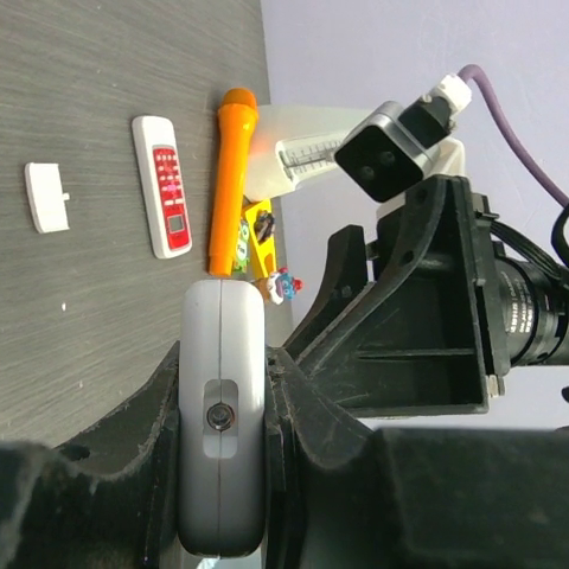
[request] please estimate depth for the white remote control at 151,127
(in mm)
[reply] 476 mm from the camera.
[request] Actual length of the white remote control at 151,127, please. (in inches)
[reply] It comes to about 5.2 in.
